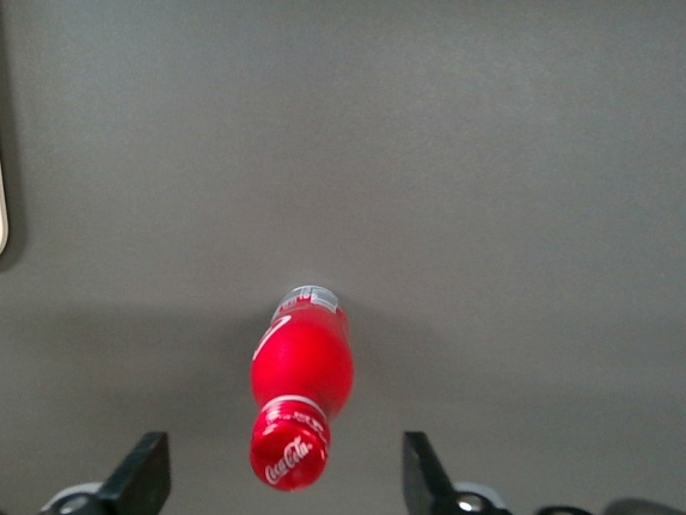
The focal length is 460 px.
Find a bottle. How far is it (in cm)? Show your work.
Position in the image: (301, 367)
Opposite edges: (251, 387), (350, 389)
Size in pixels = √((350 - 251)² + (389 - 387)²) = 99 px
Actual size ≈ 4.3 cm
Distance from the camera = focal length × actual size / size in pixels = 460 × 4.3 / 99 = 20.0 cm
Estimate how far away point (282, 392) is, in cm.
17.4
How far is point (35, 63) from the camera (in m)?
0.300
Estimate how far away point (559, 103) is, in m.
0.296
